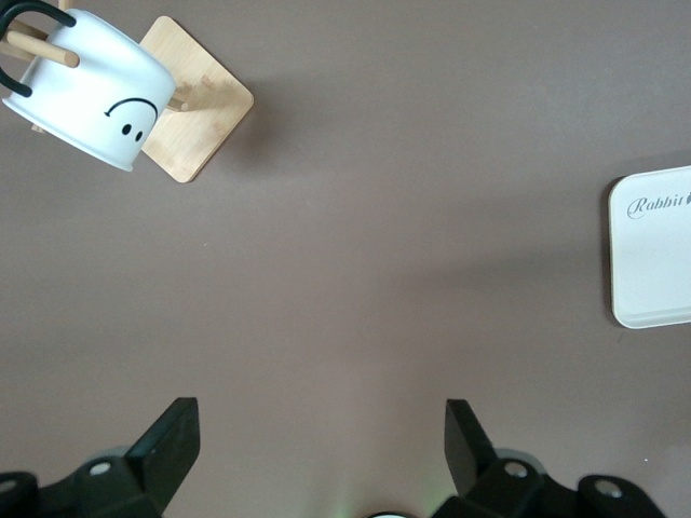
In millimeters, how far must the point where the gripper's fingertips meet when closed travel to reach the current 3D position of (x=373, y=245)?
447

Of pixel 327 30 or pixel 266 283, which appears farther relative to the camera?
pixel 266 283

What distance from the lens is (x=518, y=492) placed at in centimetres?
9.6

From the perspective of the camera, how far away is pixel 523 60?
54.3 cm

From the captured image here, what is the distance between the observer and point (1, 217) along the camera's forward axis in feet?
2.023

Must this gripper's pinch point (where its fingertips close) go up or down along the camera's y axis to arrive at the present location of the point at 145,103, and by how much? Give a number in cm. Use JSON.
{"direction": "up", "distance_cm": 18.7}

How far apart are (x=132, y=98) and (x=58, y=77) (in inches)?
1.79

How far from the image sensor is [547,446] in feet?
2.135

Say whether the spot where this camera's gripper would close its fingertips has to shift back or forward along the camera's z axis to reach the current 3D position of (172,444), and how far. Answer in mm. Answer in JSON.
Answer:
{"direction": "back", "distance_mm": 36}

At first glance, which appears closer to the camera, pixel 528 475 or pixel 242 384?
pixel 528 475

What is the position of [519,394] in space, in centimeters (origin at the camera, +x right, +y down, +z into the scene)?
(26.1, 20.0, 63.6)

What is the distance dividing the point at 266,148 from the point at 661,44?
1.739ft

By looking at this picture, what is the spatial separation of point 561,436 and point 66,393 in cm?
79.1

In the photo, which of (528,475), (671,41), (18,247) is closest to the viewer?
(528,475)

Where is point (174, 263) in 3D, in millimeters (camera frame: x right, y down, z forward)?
(-259, 0, 619)

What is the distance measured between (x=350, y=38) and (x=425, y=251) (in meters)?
0.304

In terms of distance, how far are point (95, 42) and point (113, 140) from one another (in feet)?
0.219

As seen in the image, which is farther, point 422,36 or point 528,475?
point 422,36

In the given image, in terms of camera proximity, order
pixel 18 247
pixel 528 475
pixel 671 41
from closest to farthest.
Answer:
pixel 528 475
pixel 671 41
pixel 18 247

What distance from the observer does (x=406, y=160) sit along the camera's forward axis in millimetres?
575

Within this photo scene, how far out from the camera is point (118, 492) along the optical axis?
0.094 m

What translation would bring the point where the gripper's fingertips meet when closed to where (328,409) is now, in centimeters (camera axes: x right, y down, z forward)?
(-2.1, 16.7, 49.1)

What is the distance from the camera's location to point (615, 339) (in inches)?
24.10

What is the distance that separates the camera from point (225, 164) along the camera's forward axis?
0.587 m

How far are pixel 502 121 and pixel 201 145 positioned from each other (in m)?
0.411

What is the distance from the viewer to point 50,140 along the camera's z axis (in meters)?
0.591

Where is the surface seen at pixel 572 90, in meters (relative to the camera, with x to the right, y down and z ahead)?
(0.295, -0.229, 0.547)
